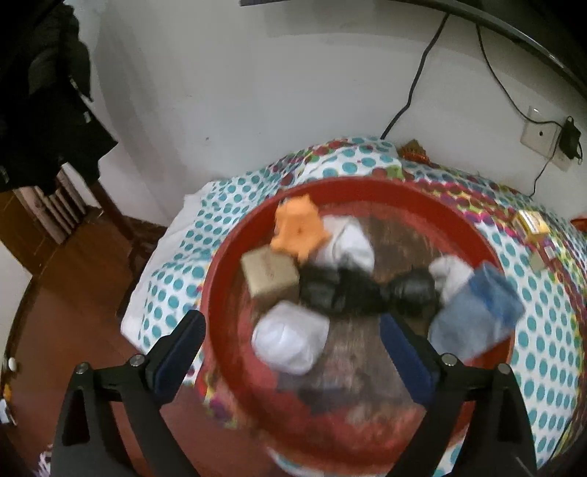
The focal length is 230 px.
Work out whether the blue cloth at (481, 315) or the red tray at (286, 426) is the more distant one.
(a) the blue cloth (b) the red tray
b
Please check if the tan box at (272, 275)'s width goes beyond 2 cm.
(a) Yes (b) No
a
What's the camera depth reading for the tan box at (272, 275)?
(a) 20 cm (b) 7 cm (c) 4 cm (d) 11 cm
a
